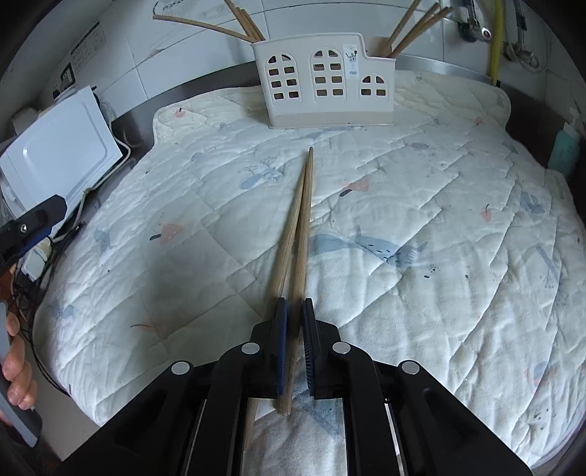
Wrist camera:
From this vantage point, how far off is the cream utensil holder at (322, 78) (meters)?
0.24 m.
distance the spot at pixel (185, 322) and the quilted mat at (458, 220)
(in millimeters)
218 mm.
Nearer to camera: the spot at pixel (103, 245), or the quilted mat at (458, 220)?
The quilted mat at (458, 220).
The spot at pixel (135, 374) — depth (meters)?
0.11 m.
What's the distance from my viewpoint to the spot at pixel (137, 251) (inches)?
7 in.
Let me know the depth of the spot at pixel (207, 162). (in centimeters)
27 cm.
